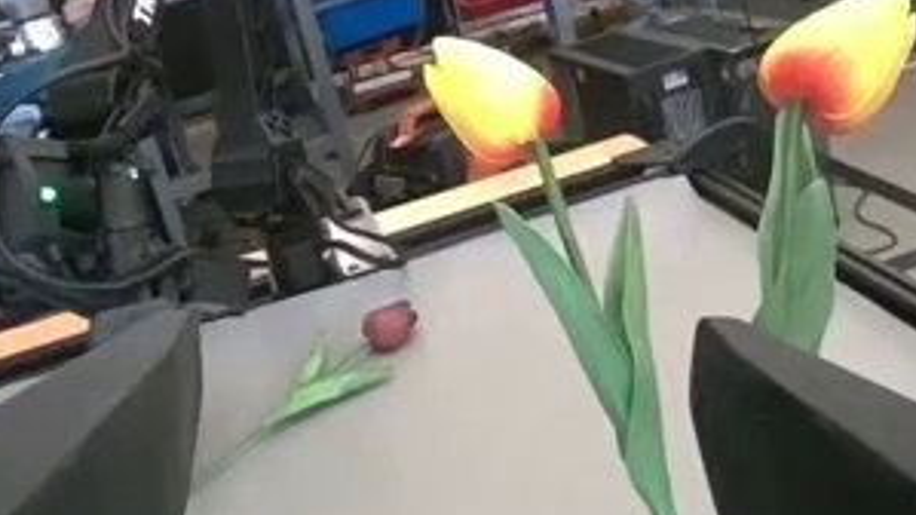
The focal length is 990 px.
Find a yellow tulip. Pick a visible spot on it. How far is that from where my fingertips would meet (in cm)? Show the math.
Where the fingertips would meet: pixel (459, 348), depth ~ 10.9 cm
Yellow tulip: pixel (831, 68), depth ~ 26.1 cm
Forward = object depth - fingertip depth = 26.1 - 10.9 = 15.2 cm
Right of the fingertips ~ 11.3 cm
Down from the fingertips ~ -4.8 cm
Distance = sqrt(forward**2 + right**2 + down**2) = sqrt(15.2**2 + 11.3**2 + (-4.8)**2) = 19.5 cm
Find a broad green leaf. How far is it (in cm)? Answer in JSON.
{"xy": [592, 332], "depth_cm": 30.6}
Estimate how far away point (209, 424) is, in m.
0.74
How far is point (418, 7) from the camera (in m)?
4.11
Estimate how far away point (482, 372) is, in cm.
71.9
